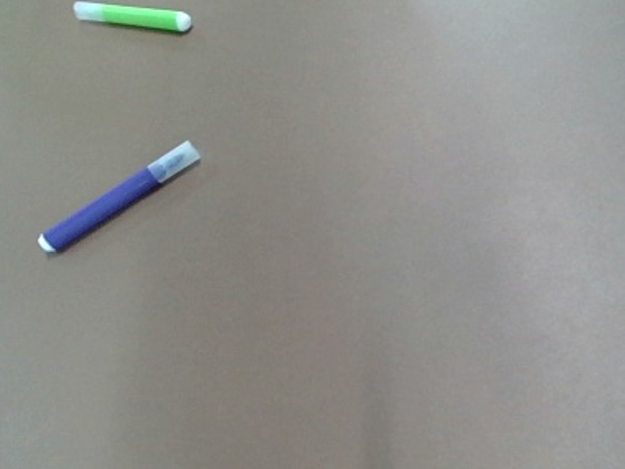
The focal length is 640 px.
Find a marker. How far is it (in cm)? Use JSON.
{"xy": [183, 157], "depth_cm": 46.7}
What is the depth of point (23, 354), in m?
0.430
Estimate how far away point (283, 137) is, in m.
0.460
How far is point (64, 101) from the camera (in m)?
0.543
